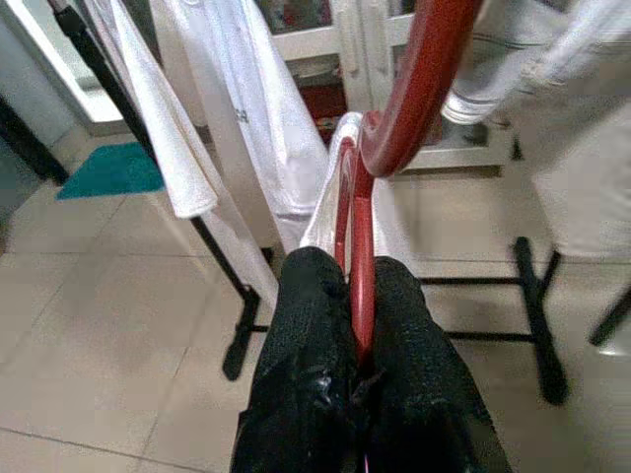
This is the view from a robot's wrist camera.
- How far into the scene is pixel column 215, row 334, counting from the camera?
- 93.3 cm.
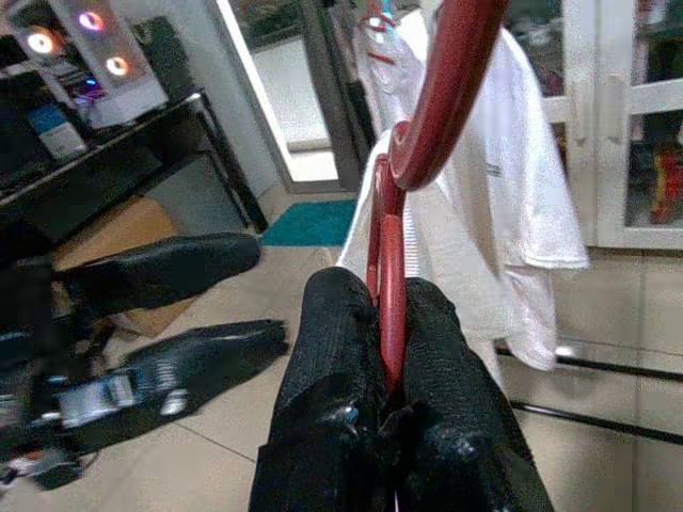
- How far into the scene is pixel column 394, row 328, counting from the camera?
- 7.0 cm.
